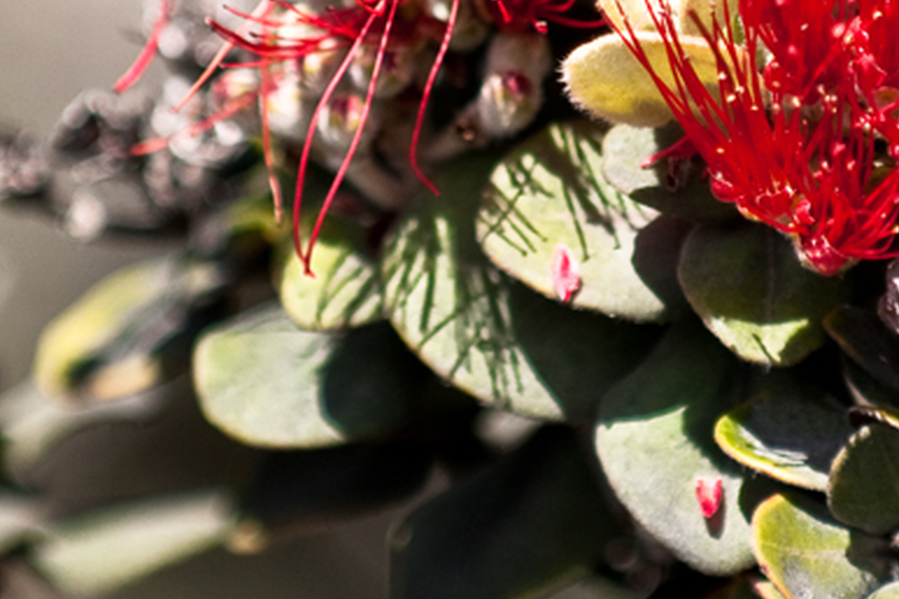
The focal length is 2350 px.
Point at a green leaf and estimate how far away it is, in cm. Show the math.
Location: (494, 313)
Endpoints: (397, 224), (595, 406)
Size in the image = √((595 - 397)² + (406 - 224)²) = 269 px
Actual size ≈ 2.2 cm
Depth = focal length × actual size / size in the image = 2350 × 2.2 / 269 = 19.2 cm
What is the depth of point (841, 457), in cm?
17.9
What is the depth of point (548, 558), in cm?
21.5
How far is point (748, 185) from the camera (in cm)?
18.0
